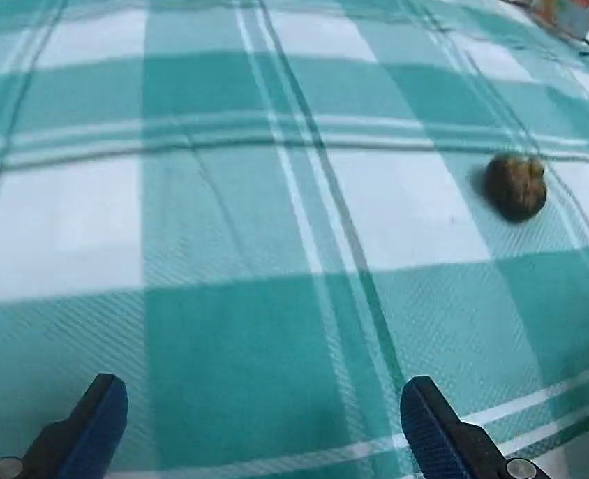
Is it the spot at pixel x=91, y=190 or the spot at pixel x=352, y=429 that's closer to the camera?
Answer:
the spot at pixel x=352, y=429
Give me the depth of the spot at pixel x=467, y=372. No need to be exact.
Answer:
17 centimetres
Where along the depth axis is the spot at pixel x=550, y=426, counting from the camera? No need to be exact.
Answer:
16 centimetres
Who is nearer to the camera, the spot at pixel x=526, y=32 or the spot at pixel x=305, y=226?
Answer:
the spot at pixel x=305, y=226
Compute the depth of the spot at pixel x=405, y=304 in camera coordinates. No need to be exact.
Answer:
18 centimetres
